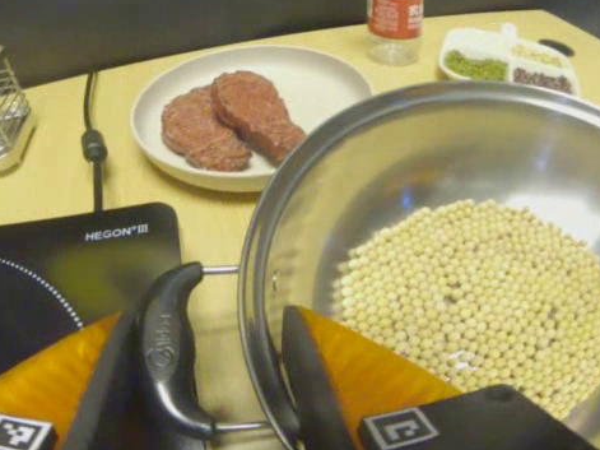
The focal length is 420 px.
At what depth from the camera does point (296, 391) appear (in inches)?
4.50

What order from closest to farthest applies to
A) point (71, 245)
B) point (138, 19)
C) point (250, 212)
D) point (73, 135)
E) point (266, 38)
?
point (71, 245), point (250, 212), point (73, 135), point (138, 19), point (266, 38)

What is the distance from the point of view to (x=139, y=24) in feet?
1.384

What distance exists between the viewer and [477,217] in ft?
0.816

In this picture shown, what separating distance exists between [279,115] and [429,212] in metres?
0.153

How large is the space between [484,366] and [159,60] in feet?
1.640

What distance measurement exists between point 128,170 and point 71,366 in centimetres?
25.3

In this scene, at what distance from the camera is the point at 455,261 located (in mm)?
231

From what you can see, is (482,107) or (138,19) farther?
(138,19)

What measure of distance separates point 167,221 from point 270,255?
0.219 feet

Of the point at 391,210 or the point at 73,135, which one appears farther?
the point at 73,135

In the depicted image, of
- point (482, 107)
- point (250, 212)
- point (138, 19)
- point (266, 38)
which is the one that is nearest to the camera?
point (482, 107)

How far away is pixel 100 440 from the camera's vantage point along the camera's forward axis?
7.8cm

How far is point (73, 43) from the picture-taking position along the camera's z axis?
0.406 metres

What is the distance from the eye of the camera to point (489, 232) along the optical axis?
243 mm

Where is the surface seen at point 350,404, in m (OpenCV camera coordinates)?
(0.016, 0.053, 0.096)

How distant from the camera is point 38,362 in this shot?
0.330 feet

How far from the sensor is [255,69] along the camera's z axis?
39.2 centimetres

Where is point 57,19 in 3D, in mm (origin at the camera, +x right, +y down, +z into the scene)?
(-289, -279, 371)

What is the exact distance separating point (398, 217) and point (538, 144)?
114mm

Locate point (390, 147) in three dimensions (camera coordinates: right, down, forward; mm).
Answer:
(53, -48, 226)

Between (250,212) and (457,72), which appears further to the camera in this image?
(457,72)

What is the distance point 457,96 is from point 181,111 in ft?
0.783
